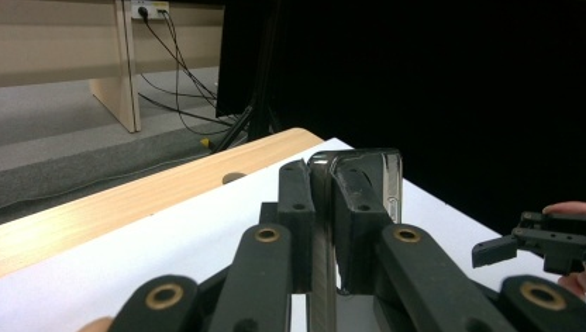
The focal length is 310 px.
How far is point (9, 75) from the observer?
1.190m

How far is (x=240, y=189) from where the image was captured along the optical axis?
464 millimetres

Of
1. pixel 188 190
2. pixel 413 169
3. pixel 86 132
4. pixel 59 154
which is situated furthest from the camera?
pixel 86 132

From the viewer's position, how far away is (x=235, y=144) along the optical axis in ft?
5.553

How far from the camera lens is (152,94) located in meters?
2.044

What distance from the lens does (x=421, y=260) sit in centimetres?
6.2

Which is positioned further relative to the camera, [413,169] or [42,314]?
[413,169]

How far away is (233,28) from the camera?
1.343 metres

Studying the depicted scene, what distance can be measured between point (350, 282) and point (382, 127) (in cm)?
114.6

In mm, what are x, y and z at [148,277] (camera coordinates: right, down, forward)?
(-153, 118, 321)

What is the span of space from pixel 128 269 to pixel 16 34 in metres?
1.331

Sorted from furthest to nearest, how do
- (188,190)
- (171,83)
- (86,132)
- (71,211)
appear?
(171,83) → (86,132) → (188,190) → (71,211)

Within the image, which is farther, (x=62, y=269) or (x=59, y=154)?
(x=59, y=154)

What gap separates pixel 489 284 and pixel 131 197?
0.503 m

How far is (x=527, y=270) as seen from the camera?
42.8 cm

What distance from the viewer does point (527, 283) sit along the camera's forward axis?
0.058m

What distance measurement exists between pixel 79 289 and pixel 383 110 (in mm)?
1058

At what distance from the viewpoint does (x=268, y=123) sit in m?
1.591

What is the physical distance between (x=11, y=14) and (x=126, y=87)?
1.595ft

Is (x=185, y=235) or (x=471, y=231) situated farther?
(x=471, y=231)

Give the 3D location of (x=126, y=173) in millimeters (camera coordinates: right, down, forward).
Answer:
(-770, 36, 1403)

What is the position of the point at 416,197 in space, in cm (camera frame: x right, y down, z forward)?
(21.4, 5.5, 53.1)
